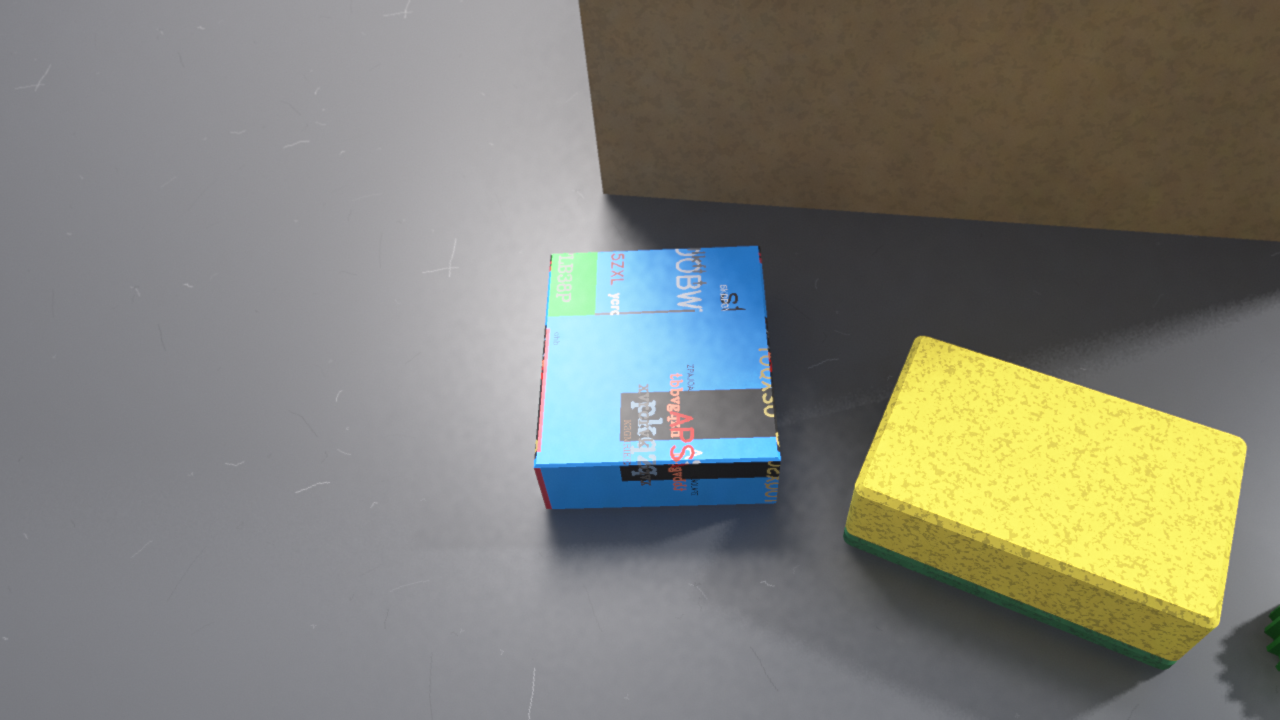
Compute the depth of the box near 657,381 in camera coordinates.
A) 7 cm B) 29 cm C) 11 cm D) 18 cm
B

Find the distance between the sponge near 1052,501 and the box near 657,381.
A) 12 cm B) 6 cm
A

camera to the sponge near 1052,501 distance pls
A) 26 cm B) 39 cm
A

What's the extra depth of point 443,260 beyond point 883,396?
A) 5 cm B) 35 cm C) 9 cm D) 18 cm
A

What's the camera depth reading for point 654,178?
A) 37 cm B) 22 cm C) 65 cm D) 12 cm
A

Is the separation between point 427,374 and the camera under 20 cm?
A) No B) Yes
A

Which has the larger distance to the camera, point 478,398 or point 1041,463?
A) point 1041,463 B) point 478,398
B

